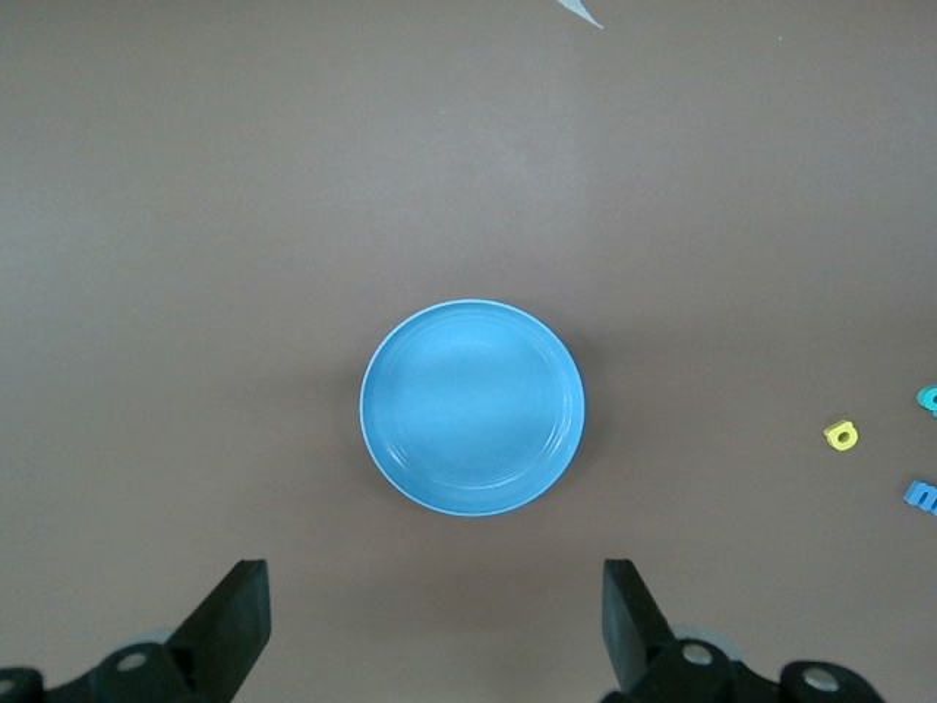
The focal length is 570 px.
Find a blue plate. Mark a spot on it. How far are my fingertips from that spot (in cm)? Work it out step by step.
Where the fingertips would meet: at (437, 572), depth ≈ 16.4 cm
Blue plate: at (473, 402), depth ≈ 51.5 cm
Forward = object depth - fingertip depth = 51.5 - 16.4 = 35.1 cm
Right of the fingertips ≈ 1.1 cm
Down from the fingertips ≈ -2.2 cm
Distance = √(forward² + right² + down²) = √(35.1² + 1.1² + (-2.2)²) = 35.2 cm
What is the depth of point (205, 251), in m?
0.50
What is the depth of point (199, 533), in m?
0.55
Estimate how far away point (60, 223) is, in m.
0.49
